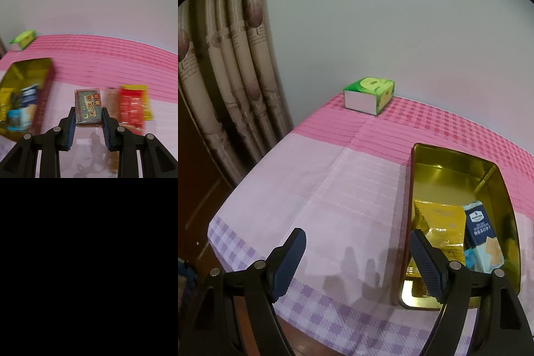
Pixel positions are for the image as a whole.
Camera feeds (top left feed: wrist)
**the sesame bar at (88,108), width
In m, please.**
0.03 metres.

